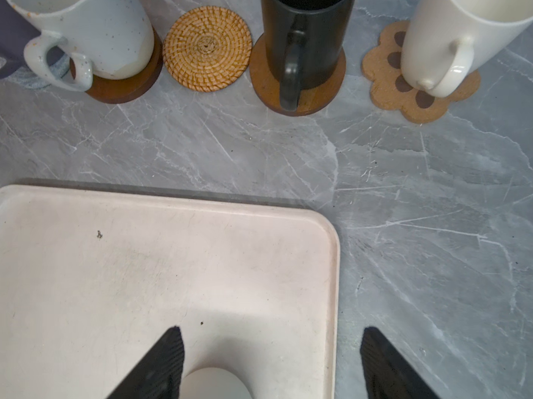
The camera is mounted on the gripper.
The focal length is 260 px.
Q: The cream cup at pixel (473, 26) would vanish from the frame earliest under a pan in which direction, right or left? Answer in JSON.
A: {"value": "left"}
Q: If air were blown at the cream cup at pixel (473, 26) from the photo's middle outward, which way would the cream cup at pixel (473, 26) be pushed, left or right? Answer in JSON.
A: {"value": "right"}
